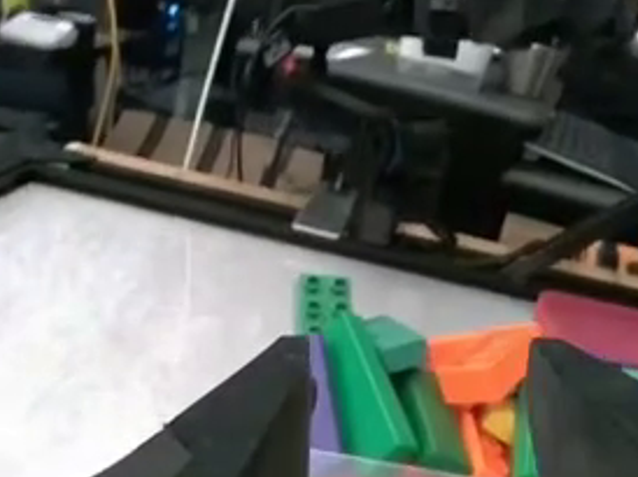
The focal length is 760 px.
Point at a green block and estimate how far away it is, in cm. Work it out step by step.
Position in the image: (378, 436)
Edges: (336, 404), (389, 382)
Apparent size = √((389 - 336)² + (404 - 382)²) = 57 px
Physical size ≈ 2.9 cm
Depth = focal length · physical size / apparent size = 760 · 2.9 / 57 = 38.7 cm
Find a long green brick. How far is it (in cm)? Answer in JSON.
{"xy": [441, 445], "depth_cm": 35.9}
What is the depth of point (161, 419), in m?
0.462
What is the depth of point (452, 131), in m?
1.047
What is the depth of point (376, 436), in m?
0.357
